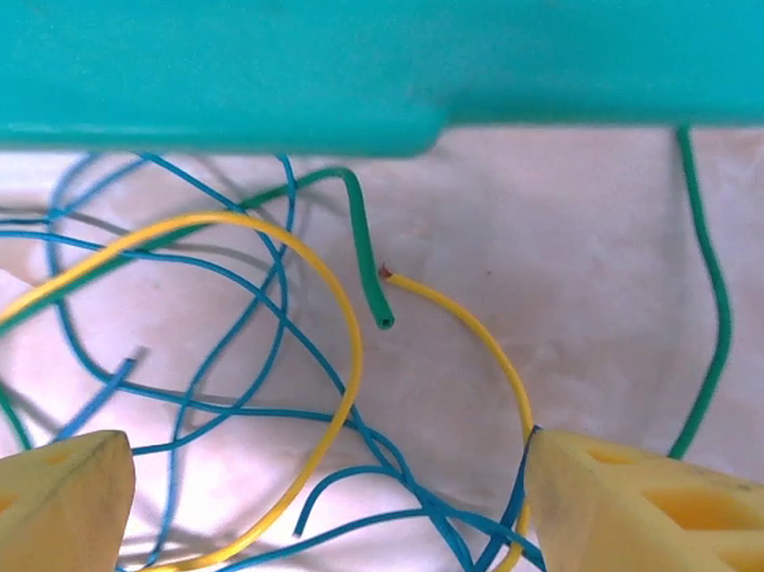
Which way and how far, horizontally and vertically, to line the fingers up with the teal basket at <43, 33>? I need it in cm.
2.7 centimeters left; 6.9 centimeters up

